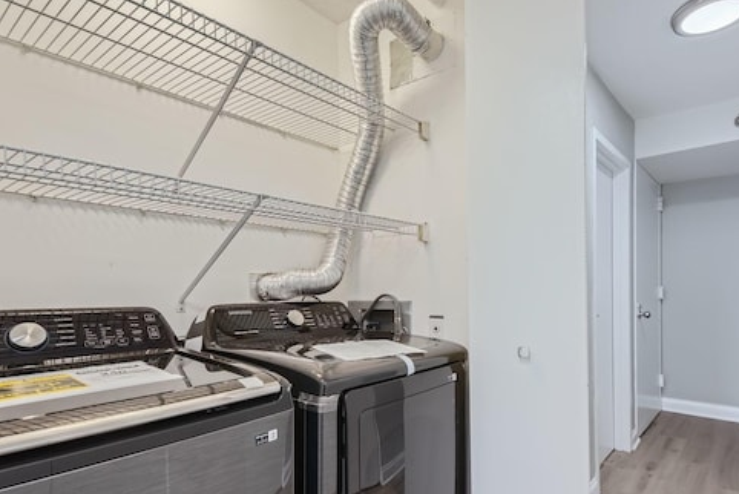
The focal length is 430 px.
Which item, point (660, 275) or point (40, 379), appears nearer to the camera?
point (40, 379)

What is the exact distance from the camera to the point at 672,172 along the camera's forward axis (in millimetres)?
3392

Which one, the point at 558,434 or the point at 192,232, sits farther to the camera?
the point at 192,232

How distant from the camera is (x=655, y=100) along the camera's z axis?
279cm

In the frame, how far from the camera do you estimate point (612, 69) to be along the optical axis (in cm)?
246

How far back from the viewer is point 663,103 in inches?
111

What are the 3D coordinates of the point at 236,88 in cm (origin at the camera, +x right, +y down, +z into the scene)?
(-50, -61, 179)

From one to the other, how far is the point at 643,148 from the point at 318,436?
319 cm

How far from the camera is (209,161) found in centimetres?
178

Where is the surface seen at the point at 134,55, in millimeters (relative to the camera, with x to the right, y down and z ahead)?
(-763, -623, 1567)

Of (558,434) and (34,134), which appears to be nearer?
(558,434)

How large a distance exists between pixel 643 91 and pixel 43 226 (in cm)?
315

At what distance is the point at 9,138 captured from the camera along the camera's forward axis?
1373mm

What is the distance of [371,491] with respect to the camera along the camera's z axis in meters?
1.11

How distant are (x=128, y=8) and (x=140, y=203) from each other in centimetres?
62

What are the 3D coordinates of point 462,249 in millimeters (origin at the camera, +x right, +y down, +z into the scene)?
(384, 12, 1739)

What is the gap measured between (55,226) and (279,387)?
3.05ft

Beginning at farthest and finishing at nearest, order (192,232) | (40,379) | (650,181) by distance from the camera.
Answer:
(650,181)
(192,232)
(40,379)

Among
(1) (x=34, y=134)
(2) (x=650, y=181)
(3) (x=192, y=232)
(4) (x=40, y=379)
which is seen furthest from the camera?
(2) (x=650, y=181)

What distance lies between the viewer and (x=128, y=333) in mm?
1324

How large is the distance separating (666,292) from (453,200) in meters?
3.12

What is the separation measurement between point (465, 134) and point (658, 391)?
3.39 meters

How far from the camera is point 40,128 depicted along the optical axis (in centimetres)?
143
